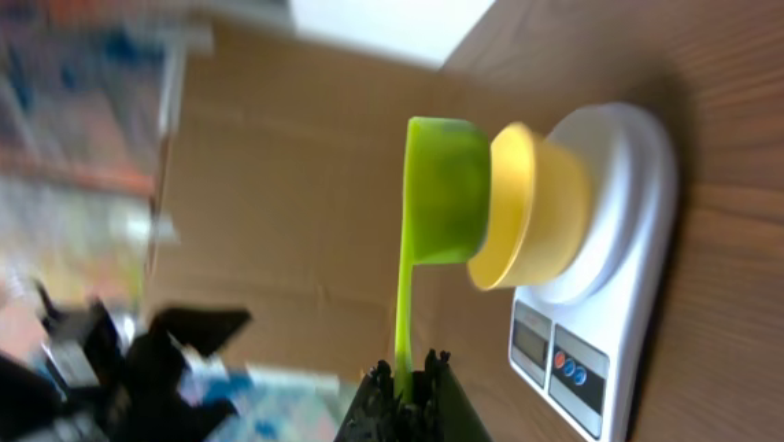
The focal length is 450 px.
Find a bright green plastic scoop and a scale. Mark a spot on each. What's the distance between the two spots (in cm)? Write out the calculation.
Bright green plastic scoop: pixel (447, 169), depth ≈ 11.7 cm
Scale: pixel (581, 315), depth ≈ 29.8 cm
Difference across the image ≈ 13.0 cm
Depth difference = 29.8 - 11.7 = 18.1 cm
Distance = √(difference across the image² + depth difference²) = √(13.0² + 18.1²) = 22.3 cm
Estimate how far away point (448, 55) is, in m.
0.979
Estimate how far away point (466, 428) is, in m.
0.066
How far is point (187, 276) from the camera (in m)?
1.055
